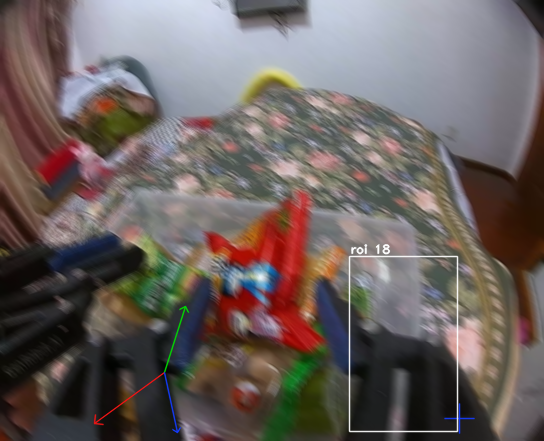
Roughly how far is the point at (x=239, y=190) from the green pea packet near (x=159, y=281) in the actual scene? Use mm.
about 225 mm
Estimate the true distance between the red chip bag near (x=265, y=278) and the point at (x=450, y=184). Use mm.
about 474 mm
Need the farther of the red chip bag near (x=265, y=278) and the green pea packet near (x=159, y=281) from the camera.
the green pea packet
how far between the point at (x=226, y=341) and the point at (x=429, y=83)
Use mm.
about 1619 mm
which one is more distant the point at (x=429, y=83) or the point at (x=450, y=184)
the point at (x=429, y=83)
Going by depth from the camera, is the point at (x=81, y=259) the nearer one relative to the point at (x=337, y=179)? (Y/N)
Y
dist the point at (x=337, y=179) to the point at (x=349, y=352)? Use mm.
about 341 mm
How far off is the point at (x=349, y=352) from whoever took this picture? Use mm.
about 63 mm
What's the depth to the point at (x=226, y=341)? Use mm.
about 114 mm
